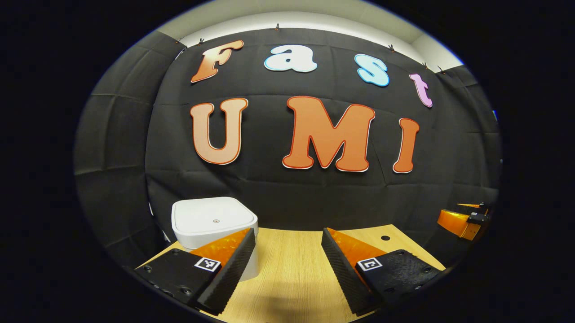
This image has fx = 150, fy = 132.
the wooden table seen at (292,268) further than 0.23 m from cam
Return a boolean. True
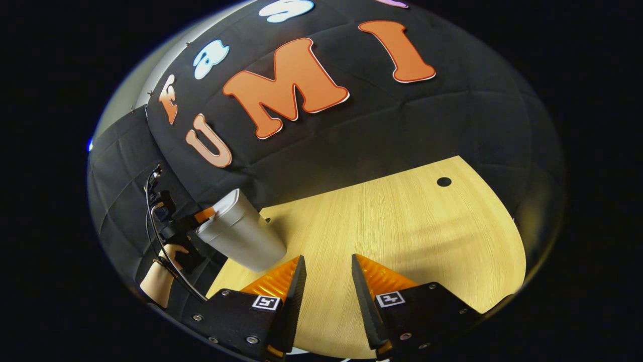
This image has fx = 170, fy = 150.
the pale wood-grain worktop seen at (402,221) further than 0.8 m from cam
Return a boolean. False
